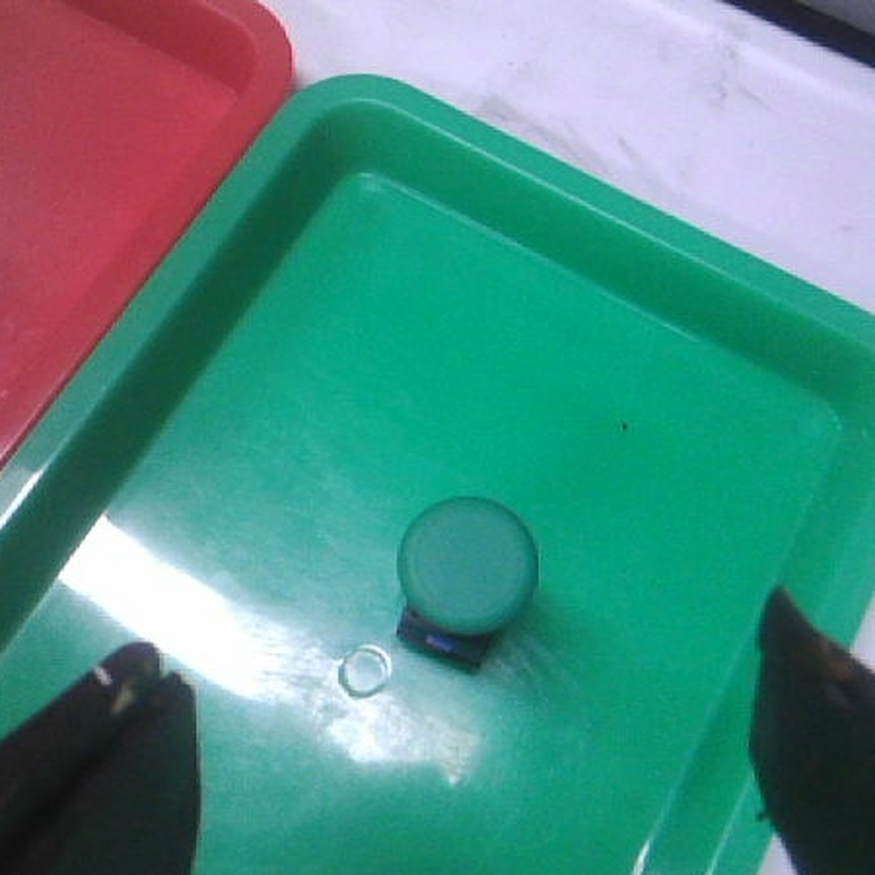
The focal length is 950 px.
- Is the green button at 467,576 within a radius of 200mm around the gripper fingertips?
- Yes.
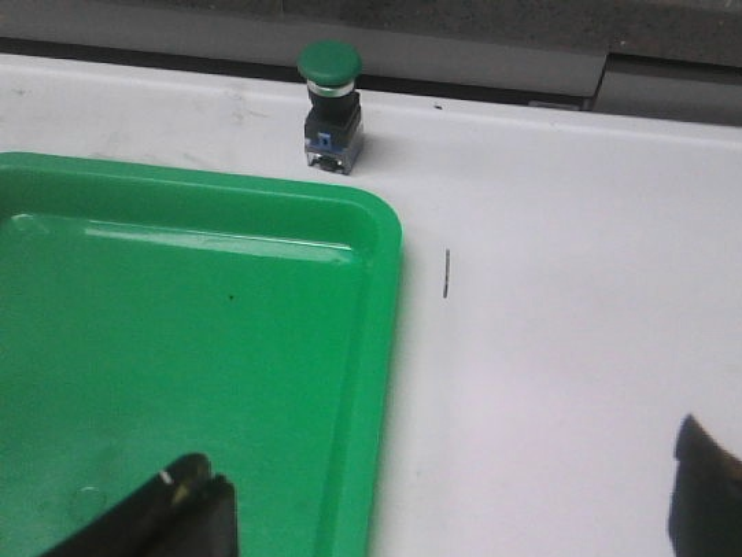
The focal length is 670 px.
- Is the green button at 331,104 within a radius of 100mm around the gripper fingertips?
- No.
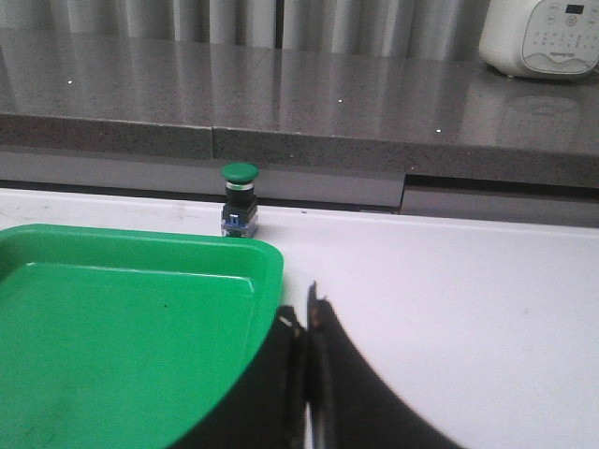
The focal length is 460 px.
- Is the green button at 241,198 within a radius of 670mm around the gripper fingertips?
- Yes.
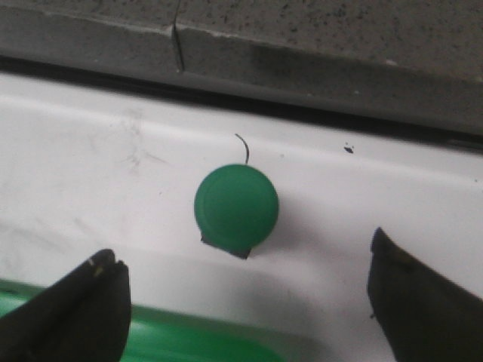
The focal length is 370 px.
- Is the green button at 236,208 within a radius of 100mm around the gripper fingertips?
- Yes.
